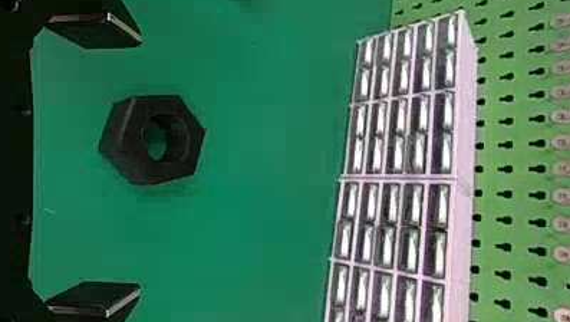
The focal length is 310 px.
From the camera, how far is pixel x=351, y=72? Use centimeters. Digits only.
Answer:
69.3
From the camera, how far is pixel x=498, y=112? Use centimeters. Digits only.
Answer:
62.1
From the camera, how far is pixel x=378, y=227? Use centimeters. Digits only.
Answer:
56.1
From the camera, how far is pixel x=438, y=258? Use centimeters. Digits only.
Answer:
48.8
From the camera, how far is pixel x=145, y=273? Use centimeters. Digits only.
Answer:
34.6
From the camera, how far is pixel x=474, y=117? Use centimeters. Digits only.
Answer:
63.1
